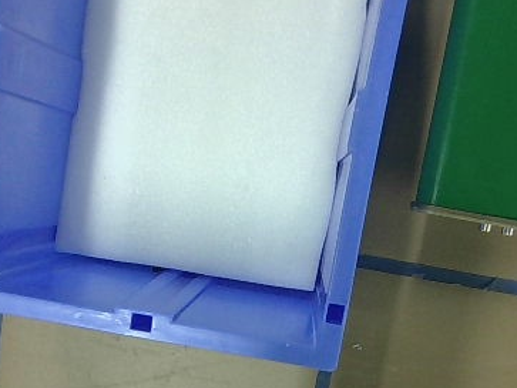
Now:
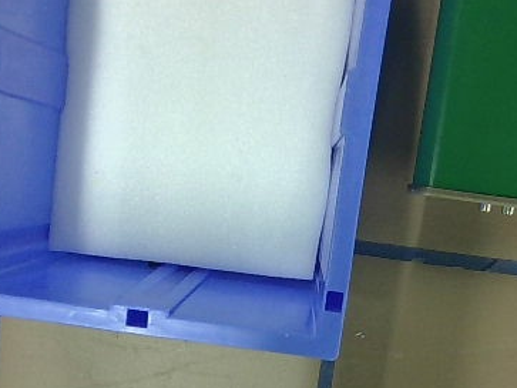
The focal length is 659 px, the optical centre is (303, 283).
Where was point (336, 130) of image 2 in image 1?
[343, 146]
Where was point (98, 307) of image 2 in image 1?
[104, 310]
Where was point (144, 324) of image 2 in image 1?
[148, 328]
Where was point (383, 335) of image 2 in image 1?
[381, 348]
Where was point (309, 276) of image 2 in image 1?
[310, 287]
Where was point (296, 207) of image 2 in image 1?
[301, 219]
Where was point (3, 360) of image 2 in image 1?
[4, 357]
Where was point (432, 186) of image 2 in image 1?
[434, 204]
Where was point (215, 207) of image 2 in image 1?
[221, 216]
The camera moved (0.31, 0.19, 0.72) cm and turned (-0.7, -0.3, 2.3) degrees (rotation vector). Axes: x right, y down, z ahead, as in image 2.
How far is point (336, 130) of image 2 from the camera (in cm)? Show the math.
Match in image 1: (343, 146)
Lens distortion: small
Corrected for the turn = (343, 146) rotated by (0.7, 0.3, -2.3) degrees = (341, 136)
Parallax in y = 136 - 130 = 6 px, too small to triangulate
Depth by eye: about 38.9 cm
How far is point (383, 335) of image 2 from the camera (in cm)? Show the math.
Match in image 1: (381, 348)
Lens distortion: small
Corrected for the turn = (381, 348) rotated by (0.7, 0.3, -2.3) degrees = (387, 337)
Parallax in x = 387 - 383 = 4 px, too small to triangulate
Depth by eye: about 47.0 cm
